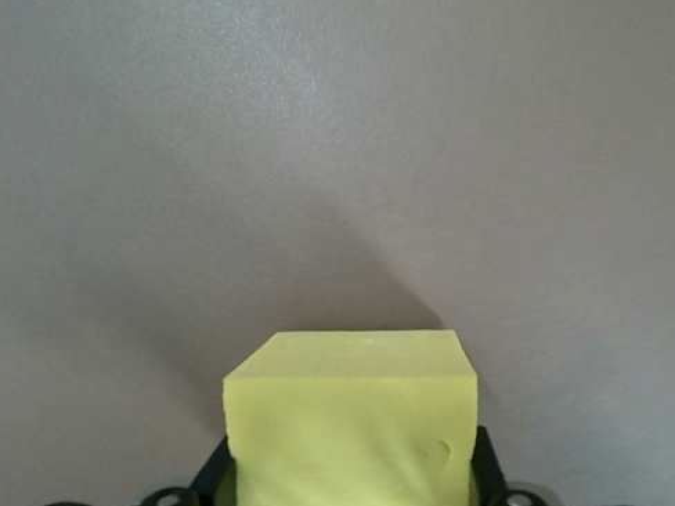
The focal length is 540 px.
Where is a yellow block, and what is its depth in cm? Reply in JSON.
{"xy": [352, 426], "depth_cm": 13.0}
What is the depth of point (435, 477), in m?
0.13
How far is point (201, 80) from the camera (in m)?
0.18
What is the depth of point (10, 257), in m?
0.19
